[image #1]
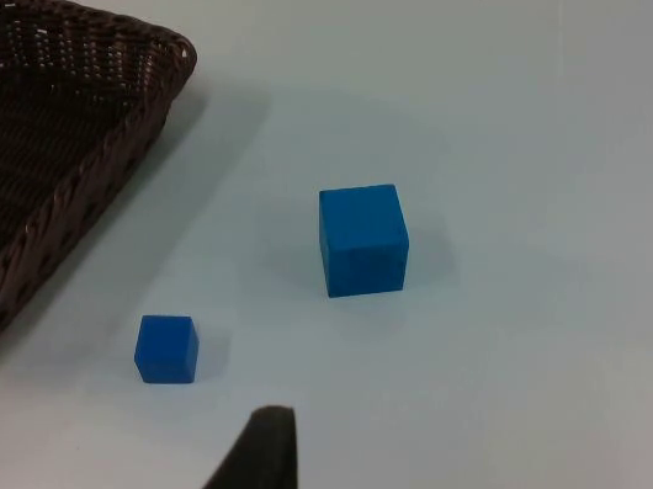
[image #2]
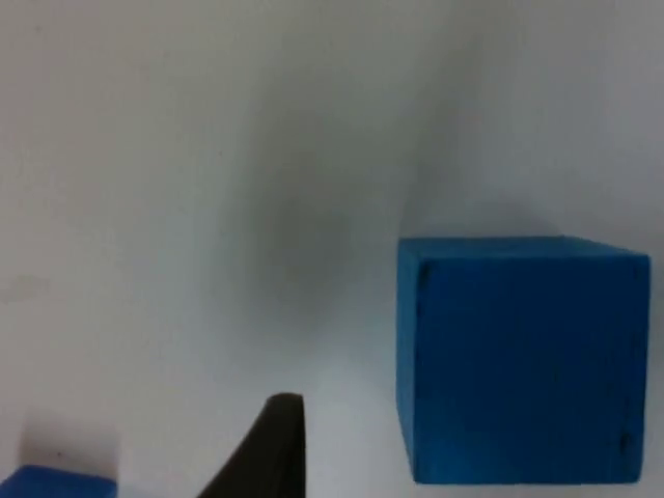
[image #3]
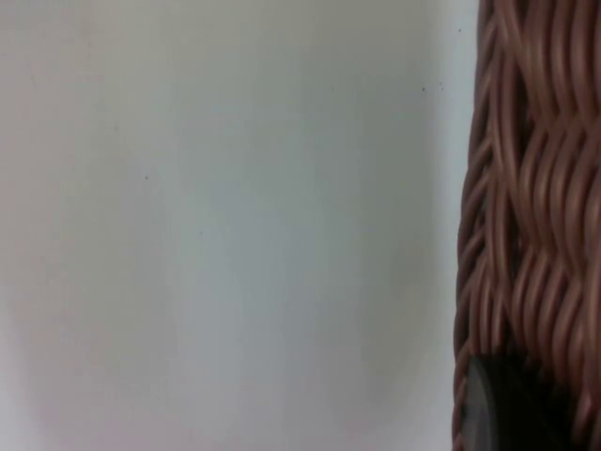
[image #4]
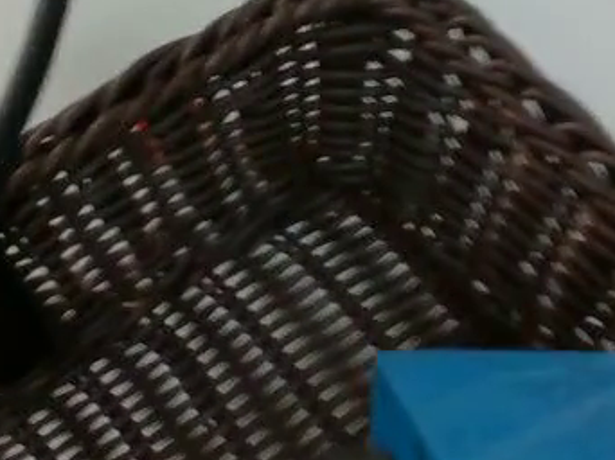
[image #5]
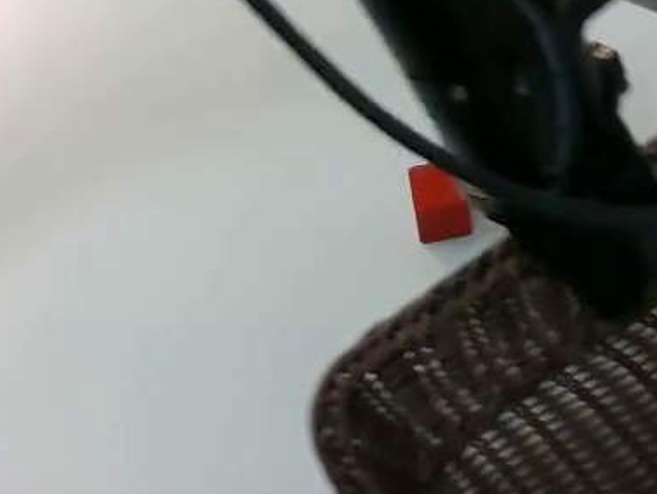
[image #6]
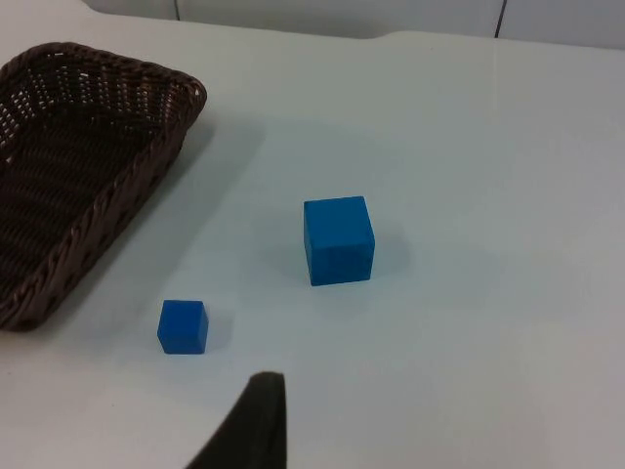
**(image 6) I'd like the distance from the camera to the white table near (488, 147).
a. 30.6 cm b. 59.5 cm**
b

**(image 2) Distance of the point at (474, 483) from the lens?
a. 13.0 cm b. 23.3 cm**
a

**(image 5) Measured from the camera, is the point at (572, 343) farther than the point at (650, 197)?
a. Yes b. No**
a

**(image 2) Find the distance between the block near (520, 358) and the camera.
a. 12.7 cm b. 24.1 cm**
a

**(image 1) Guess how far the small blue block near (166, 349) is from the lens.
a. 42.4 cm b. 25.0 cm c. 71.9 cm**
a

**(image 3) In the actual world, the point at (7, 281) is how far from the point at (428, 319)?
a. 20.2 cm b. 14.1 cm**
a

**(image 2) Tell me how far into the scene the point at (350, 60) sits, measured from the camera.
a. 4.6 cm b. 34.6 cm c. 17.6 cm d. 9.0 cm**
c

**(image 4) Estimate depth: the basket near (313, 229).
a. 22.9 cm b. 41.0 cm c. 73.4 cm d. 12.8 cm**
b

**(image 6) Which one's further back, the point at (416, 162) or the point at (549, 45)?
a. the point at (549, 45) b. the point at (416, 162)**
a

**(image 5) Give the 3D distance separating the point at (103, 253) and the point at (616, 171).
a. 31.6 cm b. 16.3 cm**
a

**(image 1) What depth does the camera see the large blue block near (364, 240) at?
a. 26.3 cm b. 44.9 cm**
b

